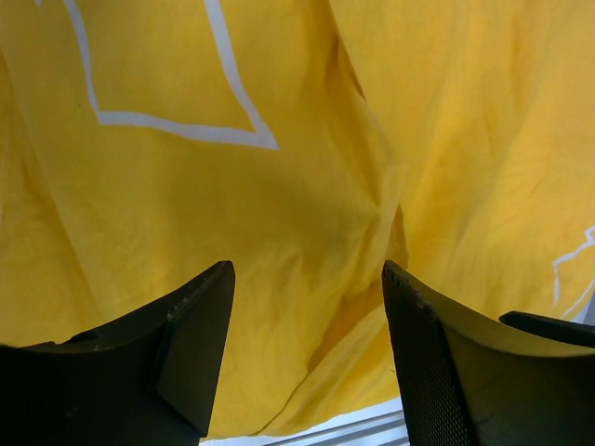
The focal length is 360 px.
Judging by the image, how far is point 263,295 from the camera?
177 mm

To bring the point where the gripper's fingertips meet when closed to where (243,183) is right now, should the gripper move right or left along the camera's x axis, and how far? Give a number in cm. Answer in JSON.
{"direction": "left", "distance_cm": 2.7}

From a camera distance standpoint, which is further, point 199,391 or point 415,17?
point 415,17

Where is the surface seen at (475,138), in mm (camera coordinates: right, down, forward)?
(127, -62, 265)

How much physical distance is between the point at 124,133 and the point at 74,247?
6.2 cm

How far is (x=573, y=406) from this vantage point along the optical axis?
0.152 ft

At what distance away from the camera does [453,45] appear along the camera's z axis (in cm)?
23.4

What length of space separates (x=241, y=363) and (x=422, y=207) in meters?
0.158

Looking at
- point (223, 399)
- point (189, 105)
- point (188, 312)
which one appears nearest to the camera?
point (188, 312)

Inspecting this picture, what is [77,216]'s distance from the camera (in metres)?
0.172

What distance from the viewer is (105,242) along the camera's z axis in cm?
17.4

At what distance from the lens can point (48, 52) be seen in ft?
0.525

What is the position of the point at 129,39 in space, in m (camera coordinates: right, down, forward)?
(-0.070, -0.075, 0.146)

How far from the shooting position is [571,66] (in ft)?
1.036

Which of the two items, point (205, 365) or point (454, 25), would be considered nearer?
point (205, 365)

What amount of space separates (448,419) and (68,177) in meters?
0.180

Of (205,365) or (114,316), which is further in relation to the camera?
(114,316)

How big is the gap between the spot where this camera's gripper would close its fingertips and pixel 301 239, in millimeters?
24

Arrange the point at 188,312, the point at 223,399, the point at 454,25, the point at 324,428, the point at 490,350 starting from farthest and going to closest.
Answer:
the point at 324,428 > the point at 454,25 > the point at 223,399 > the point at 188,312 > the point at 490,350

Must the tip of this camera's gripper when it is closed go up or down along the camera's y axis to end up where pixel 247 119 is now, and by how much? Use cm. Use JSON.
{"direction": "up", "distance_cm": 6.3}

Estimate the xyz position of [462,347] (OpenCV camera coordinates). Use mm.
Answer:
(32, 24, 71)

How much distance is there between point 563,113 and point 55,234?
415mm

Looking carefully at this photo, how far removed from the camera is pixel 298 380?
210 mm

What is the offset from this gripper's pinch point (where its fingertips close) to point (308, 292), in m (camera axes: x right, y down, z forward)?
(0.002, 0.016, 0.037)

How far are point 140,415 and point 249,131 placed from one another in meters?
0.111

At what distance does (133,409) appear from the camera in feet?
0.223

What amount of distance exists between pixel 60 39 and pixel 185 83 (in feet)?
0.203
